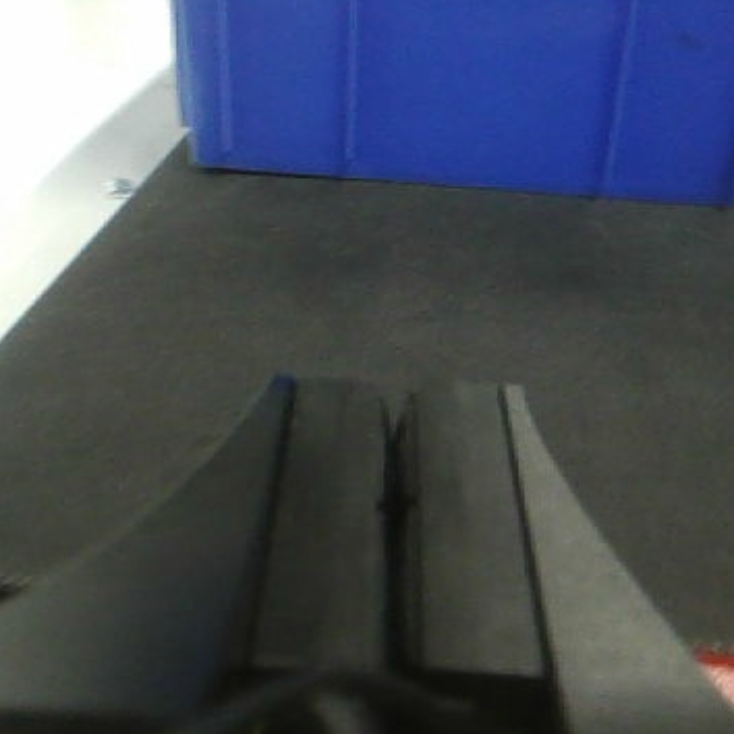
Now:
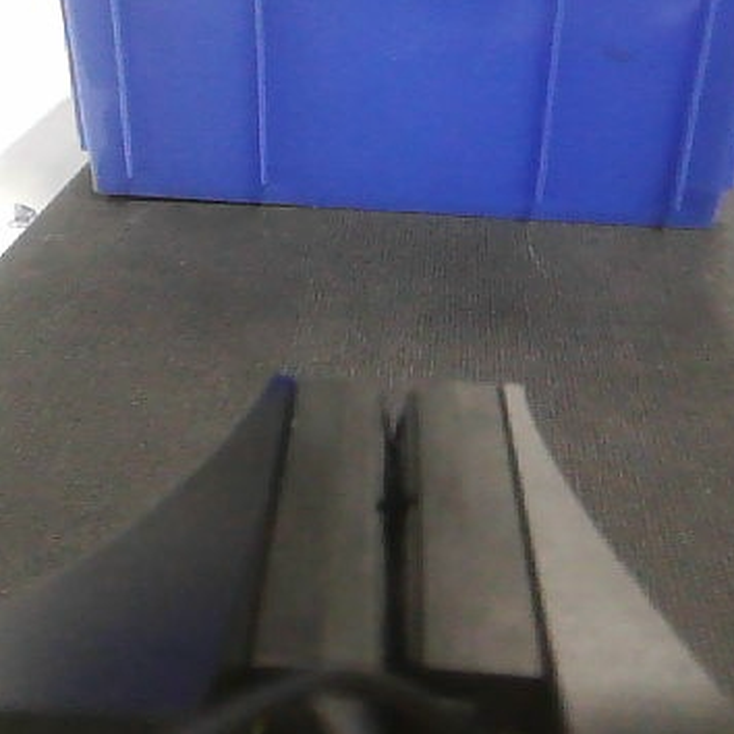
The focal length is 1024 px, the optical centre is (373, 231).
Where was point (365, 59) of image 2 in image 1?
[448, 43]
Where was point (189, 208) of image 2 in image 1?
[279, 181]
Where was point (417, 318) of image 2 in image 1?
[495, 282]
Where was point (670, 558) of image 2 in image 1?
[733, 491]
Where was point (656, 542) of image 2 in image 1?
[719, 477]
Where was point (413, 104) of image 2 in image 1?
[491, 87]
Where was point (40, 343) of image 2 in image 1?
[154, 294]
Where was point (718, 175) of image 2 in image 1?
out of view
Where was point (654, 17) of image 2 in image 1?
[723, 7]
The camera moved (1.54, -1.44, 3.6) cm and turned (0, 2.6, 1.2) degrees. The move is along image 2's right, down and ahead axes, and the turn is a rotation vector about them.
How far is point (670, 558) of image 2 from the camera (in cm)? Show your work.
Same point in image 1: (733, 491)
Lens distortion: small
Without the rotation = (733, 491) rotated by (0, -2.6, -1.2) degrees = (687, 480)
Disparity in y = 480 - 558 = -78 px
Pixels from centre = 480 - 231 = 249 px
Depth = (focal length · move down - pixels from centre · move ahead) / disparity = (1024 · (-1.44) - 249 · 3.6) / (-78) = (-1474.56 - 896.4) / (-78) = -2370.96 / (-78) = 30.4 cm
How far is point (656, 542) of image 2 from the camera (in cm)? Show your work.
Same point in image 1: (719, 477)
Lens distortion: small
Without the rotation = (719, 477) rotated by (0, -2.6, -1.2) degrees = (673, 467)
Disparity in y = 467 - 542 = -75 px
Pixels from centre = 467 - 231 = 236 px
Depth = (focal length · move down - pixels from centre · move ahead) / disparity = (1024 · (-1.44) - 236 · 3.6) / (-75) = (-1474.56 - 849.6) / (-75) = -2324.16 / (-75) = 31.0 cm
